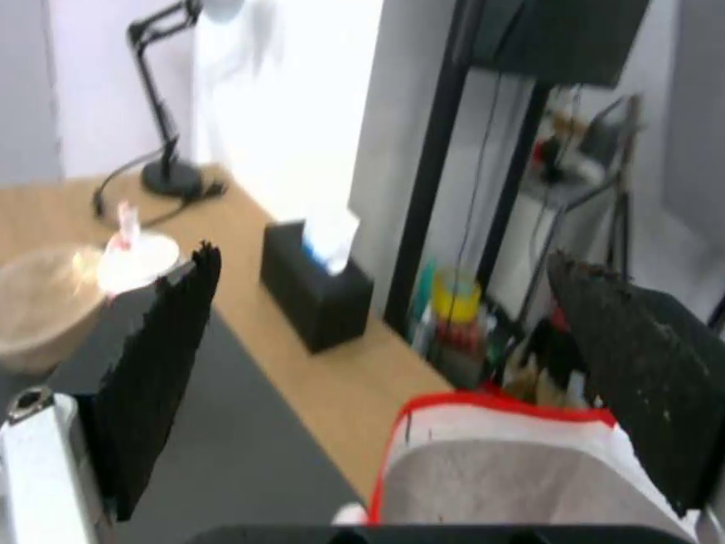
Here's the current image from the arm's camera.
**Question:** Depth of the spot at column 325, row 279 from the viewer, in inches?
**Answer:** 27.7

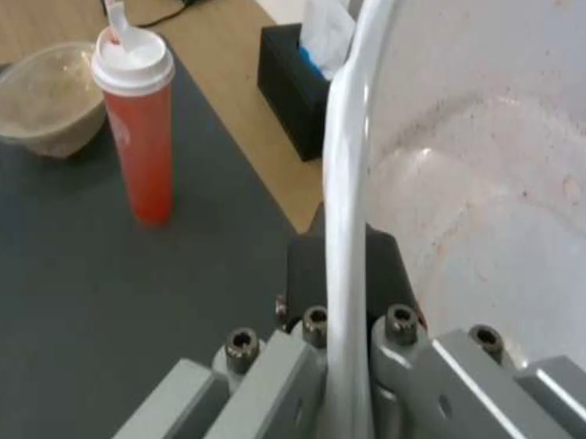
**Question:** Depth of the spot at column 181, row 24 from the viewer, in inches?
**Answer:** 34.2

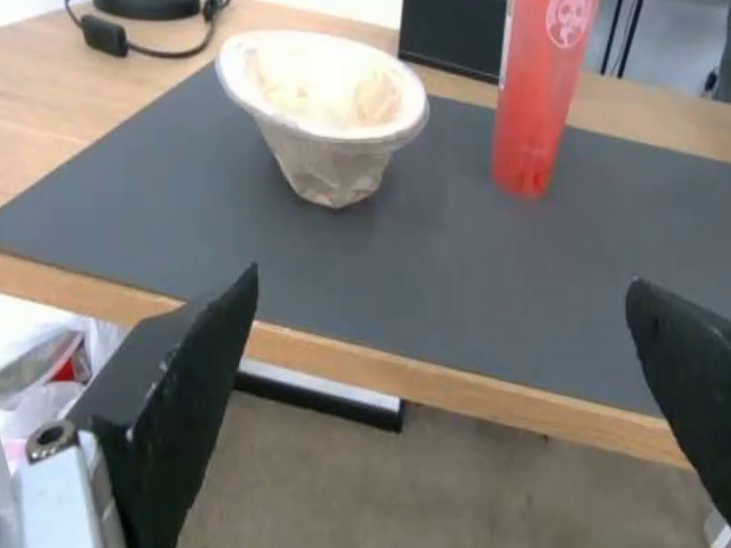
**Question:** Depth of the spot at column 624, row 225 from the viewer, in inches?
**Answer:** 16.4

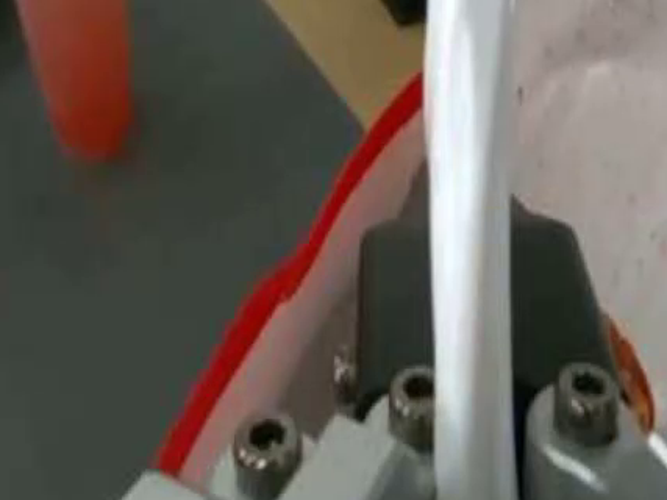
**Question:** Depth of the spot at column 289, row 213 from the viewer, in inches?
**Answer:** 21.0

